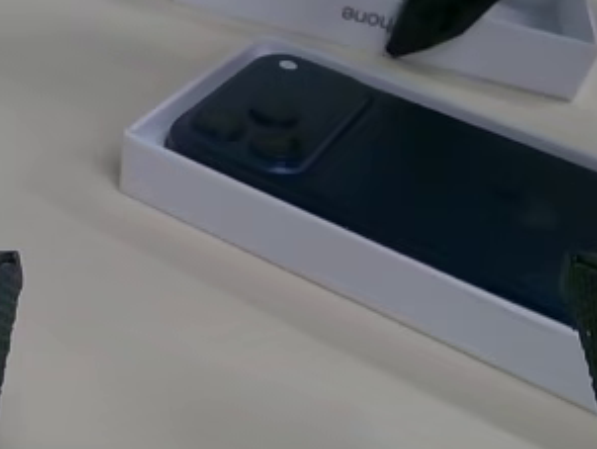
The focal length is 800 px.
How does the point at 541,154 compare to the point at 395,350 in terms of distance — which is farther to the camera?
the point at 541,154

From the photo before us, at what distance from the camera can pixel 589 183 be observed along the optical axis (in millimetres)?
248

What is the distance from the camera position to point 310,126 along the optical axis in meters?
0.238

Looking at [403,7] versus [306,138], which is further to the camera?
[403,7]

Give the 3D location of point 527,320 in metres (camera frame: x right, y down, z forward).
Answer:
(0.053, 0.023, 0.193)

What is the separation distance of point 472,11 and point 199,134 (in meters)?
0.138

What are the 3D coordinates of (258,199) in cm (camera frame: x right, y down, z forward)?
(-1.1, -0.7, 20.8)

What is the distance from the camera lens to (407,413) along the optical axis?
18.7 centimetres

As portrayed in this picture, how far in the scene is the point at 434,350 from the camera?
205 millimetres

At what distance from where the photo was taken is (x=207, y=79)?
24.9cm

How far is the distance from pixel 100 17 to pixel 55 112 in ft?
0.255

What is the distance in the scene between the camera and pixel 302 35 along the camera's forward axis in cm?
34.0

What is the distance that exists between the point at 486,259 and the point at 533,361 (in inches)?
1.06

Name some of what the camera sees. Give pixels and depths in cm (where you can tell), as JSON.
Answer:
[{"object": "phone", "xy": [423, 176]}, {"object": "white box", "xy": [243, 189], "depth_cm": 20.9}]

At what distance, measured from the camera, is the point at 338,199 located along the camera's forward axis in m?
0.213

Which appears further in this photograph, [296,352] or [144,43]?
[144,43]

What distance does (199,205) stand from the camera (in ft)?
0.715

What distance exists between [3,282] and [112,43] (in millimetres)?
223
